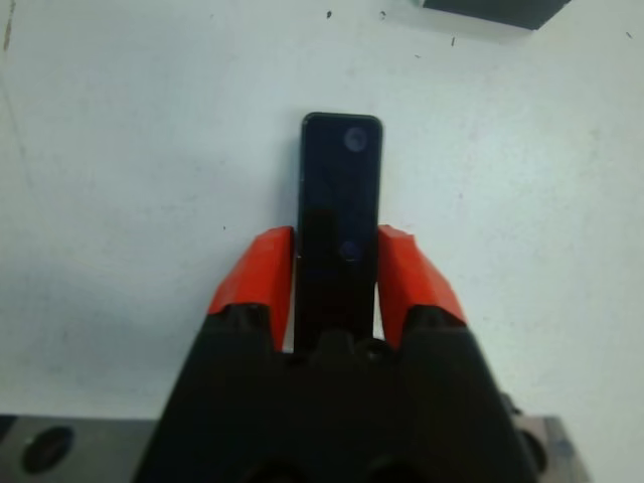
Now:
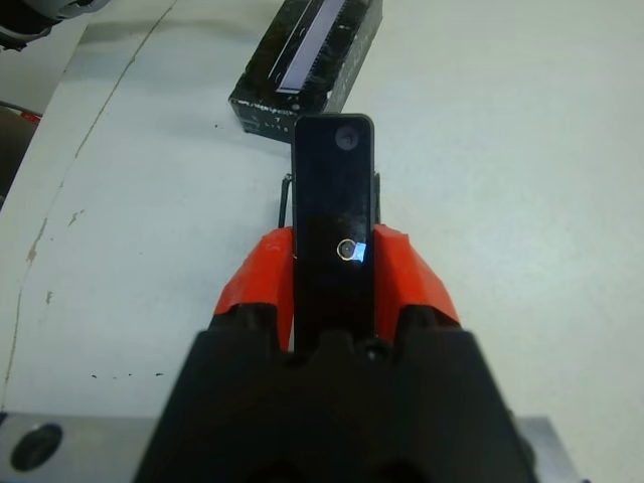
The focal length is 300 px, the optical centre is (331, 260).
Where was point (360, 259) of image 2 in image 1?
moved
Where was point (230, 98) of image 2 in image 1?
out of view
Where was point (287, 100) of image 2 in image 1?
out of view
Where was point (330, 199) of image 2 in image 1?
moved
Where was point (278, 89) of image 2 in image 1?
out of view
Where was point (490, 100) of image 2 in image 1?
out of view
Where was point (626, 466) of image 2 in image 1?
out of view
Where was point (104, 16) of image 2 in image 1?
out of view
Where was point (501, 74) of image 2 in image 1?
out of view
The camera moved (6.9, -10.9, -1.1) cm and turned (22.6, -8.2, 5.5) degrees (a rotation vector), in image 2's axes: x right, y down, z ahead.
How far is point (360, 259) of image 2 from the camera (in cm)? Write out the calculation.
Same point in image 1: it moved, so can't triangulate
Depth by eye ≈ 10.7 cm
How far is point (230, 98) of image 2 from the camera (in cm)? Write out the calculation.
Same point in image 1: out of view, so can't triangulate
Depth by eye ≈ 16.3 cm
